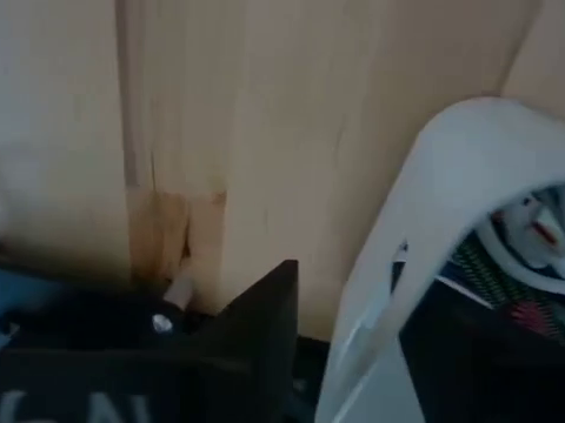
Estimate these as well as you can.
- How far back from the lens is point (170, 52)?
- It's about 0.142 metres away.
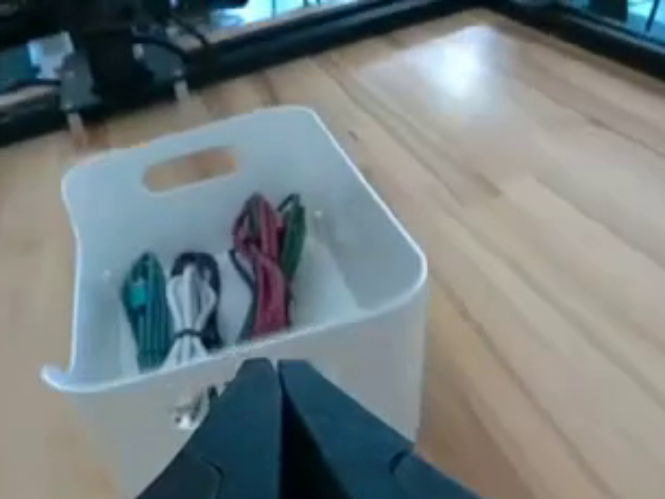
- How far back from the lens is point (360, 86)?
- It's about 0.612 metres away.
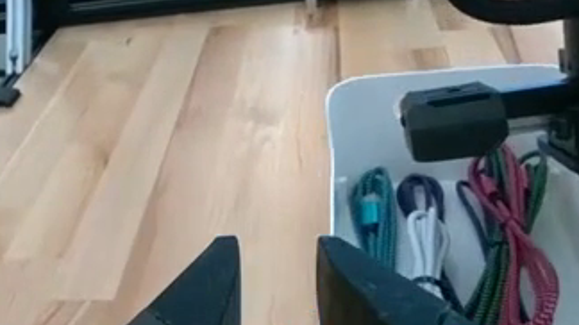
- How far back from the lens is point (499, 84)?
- It's about 0.341 metres away.
